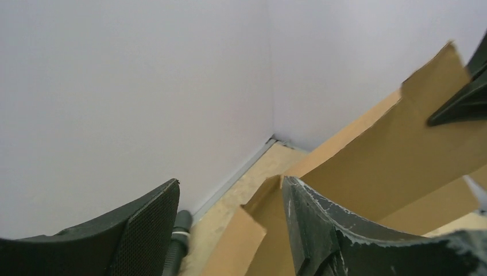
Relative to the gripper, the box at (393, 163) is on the right.
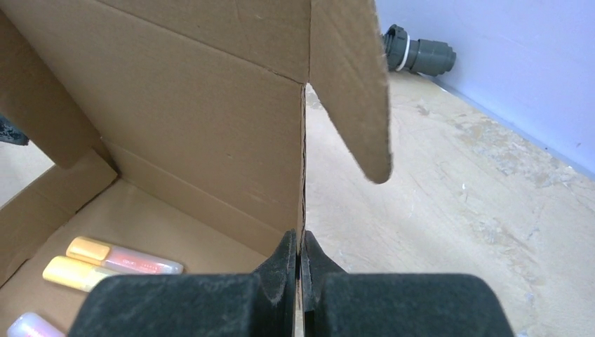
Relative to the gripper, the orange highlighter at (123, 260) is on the left.
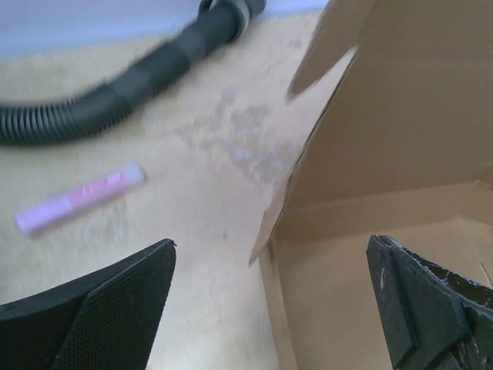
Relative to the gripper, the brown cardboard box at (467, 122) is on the right.
